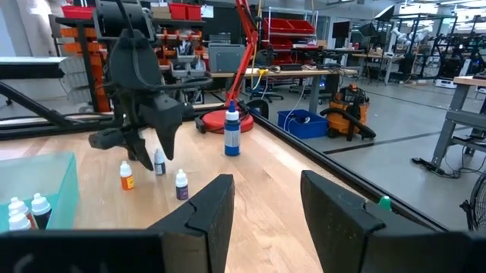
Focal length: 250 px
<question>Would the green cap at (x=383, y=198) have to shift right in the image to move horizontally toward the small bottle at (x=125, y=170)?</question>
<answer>no</answer>
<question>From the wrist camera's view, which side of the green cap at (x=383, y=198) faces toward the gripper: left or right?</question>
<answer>left</answer>
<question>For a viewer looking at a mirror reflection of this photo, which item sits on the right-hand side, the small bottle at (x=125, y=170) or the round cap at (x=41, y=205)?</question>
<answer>the round cap</answer>
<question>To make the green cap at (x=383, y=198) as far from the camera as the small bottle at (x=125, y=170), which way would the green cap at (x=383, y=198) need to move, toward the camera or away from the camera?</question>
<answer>away from the camera</answer>
